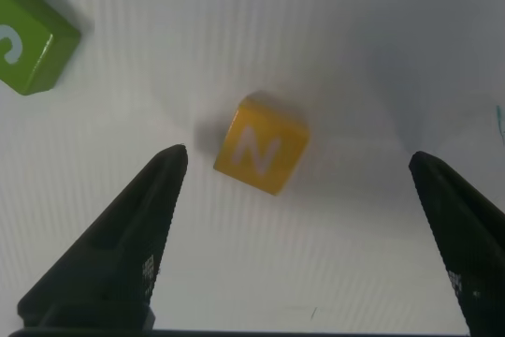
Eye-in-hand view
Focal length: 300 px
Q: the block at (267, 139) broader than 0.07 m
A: nope
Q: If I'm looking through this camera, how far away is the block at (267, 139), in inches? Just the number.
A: 4.5
